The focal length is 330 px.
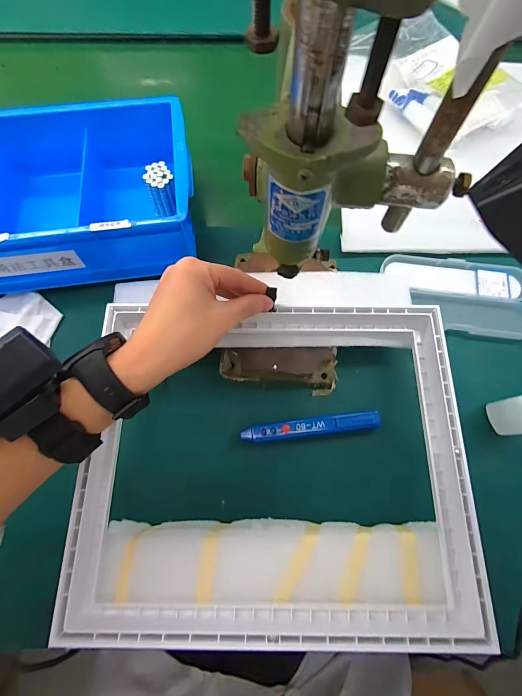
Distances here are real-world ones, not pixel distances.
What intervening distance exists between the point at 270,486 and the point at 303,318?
0.174 metres

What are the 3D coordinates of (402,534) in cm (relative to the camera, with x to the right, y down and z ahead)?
(12.3, 16.3, 28.7)

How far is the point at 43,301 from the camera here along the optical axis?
391 millimetres

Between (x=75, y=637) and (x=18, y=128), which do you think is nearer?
(x=75, y=637)

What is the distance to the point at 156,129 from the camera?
42.2cm

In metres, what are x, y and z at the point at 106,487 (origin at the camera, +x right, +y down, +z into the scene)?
(-0.136, 0.123, 0.290)

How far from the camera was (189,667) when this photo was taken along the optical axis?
374mm

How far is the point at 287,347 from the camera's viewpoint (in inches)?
13.40

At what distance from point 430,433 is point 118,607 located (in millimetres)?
304

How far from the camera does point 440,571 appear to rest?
0.914 feet

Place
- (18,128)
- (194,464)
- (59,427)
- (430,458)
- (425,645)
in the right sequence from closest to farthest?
(59,427) → (425,645) → (430,458) → (194,464) → (18,128)

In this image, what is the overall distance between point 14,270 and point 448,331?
493 mm

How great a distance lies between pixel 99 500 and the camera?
286 mm

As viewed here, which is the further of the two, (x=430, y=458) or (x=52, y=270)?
(x=52, y=270)

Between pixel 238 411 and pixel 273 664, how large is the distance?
0.980 ft

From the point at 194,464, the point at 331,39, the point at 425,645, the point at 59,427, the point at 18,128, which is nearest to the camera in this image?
the point at 331,39

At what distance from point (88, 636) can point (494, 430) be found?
1.351 ft

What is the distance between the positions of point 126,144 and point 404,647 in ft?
1.925

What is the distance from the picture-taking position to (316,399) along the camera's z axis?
36.3 cm

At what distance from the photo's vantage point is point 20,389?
0.624 feet

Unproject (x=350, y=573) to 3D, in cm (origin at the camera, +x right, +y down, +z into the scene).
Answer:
(7.4, 18.8, 27.4)

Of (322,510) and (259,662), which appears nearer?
(322,510)

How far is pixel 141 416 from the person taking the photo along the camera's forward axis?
1.140 ft
